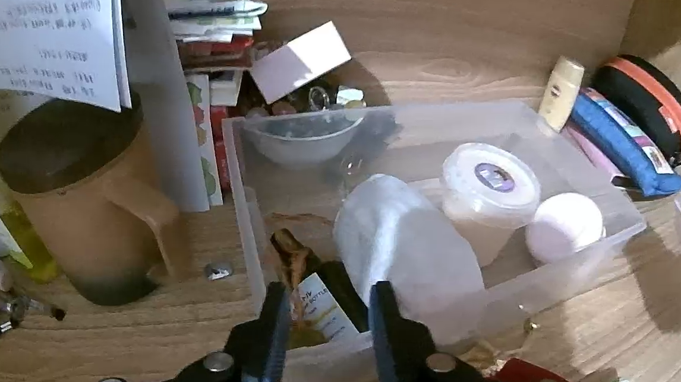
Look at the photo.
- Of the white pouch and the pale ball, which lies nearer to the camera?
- the white pouch
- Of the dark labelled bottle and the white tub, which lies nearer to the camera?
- the dark labelled bottle
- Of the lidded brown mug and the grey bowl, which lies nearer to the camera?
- the lidded brown mug
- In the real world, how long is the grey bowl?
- 0.075 metres
